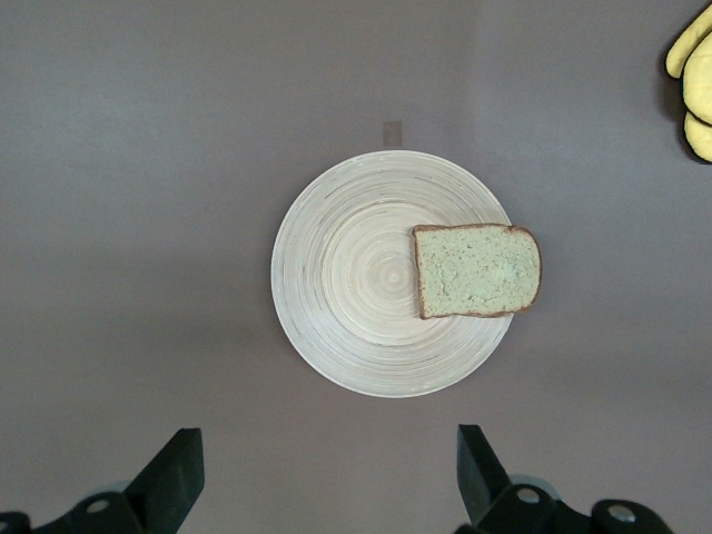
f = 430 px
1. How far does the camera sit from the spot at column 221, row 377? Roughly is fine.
approx. 58 centimeters
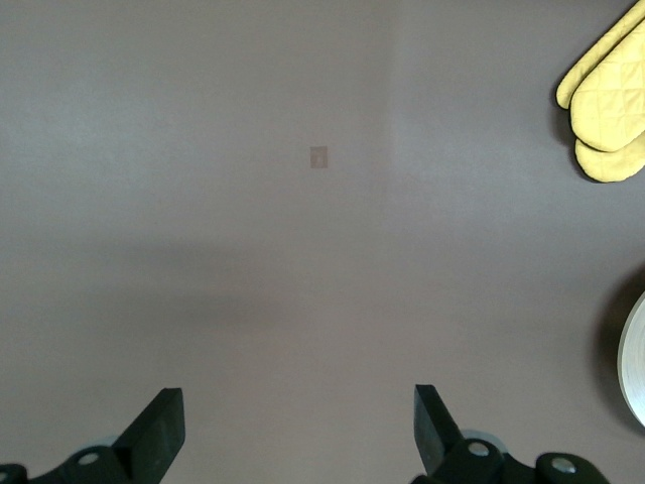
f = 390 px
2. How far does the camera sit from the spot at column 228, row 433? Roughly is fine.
approx. 59 centimeters
